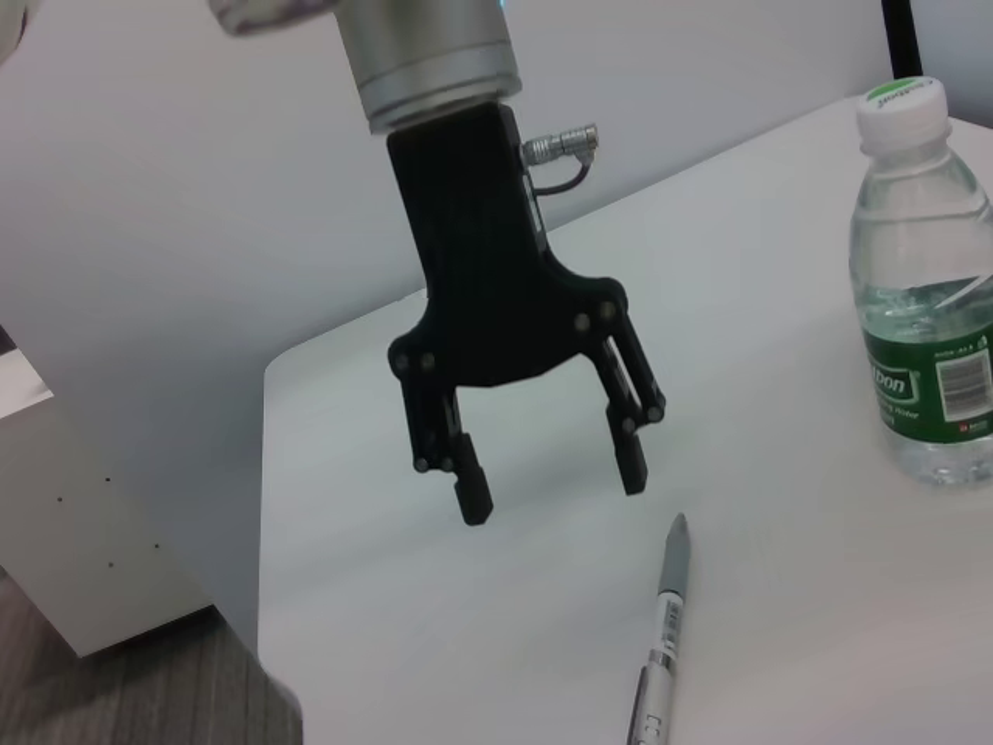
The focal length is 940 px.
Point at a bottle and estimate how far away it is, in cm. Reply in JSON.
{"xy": [927, 287], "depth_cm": 37.3}
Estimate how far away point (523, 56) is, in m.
0.785
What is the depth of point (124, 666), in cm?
187.6
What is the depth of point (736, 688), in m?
0.376
